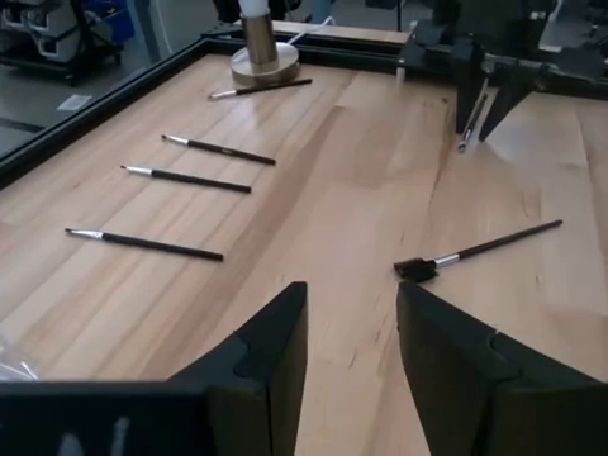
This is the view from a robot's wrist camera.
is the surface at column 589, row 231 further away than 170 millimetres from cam Yes.
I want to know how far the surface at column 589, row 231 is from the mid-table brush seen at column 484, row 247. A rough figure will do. Roughly 95 millimetres.
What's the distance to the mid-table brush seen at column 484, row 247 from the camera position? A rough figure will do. 313 millimetres or so.
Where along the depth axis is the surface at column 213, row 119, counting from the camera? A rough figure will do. Roughly 487 millimetres.
